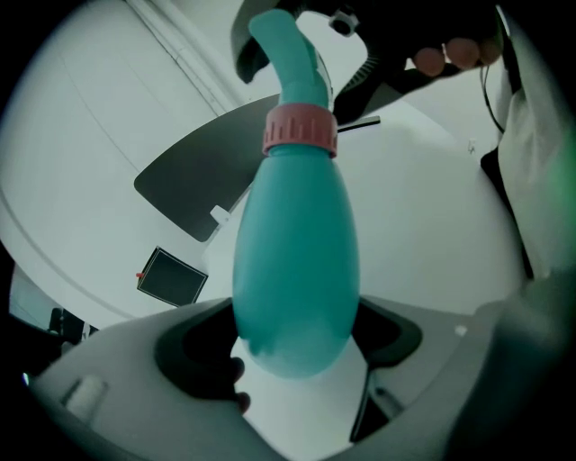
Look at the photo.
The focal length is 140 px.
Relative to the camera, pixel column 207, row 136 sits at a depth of 30.0 cm.
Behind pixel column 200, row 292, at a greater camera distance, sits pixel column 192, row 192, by 5.7 cm.
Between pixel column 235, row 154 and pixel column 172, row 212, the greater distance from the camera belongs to pixel column 235, row 154.
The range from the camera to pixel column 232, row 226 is 33.8 cm.
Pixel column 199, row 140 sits 28.5 cm from the camera.
